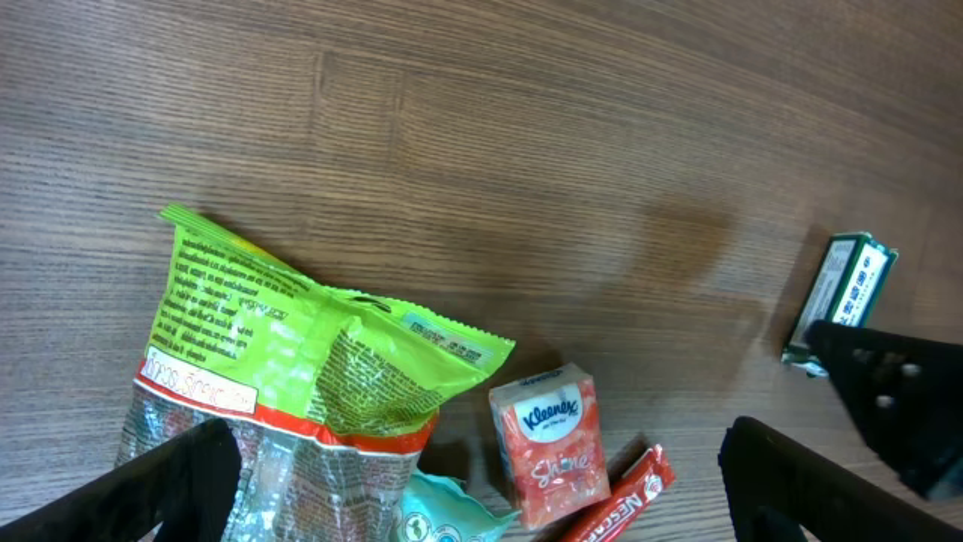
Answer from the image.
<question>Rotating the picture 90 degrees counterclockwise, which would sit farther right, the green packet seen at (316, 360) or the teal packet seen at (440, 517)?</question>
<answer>the teal packet</answer>
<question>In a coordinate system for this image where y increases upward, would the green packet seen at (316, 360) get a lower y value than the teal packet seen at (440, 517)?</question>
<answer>no</answer>
